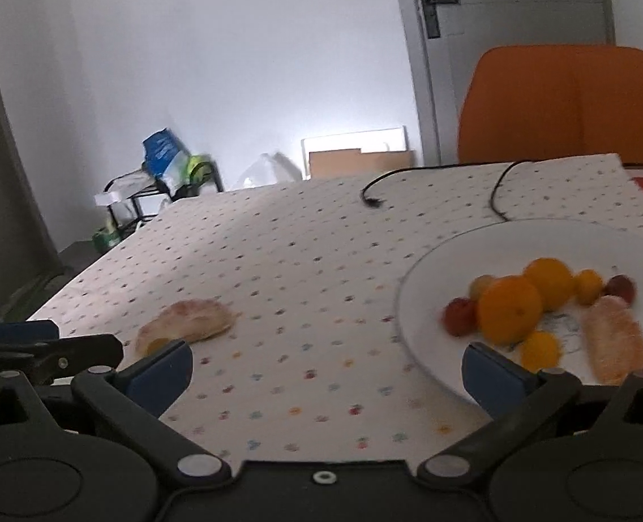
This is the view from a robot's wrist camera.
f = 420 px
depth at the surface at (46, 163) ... 91.2in
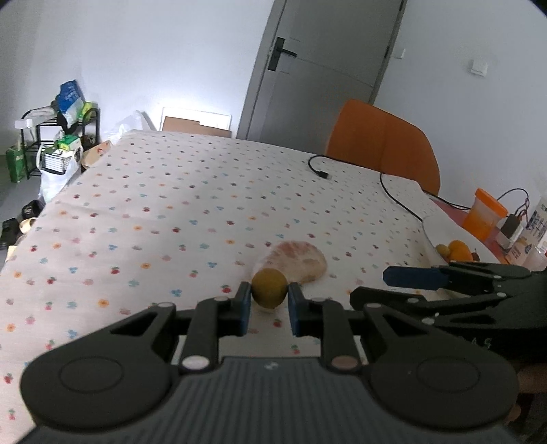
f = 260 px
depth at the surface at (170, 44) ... 46.6in
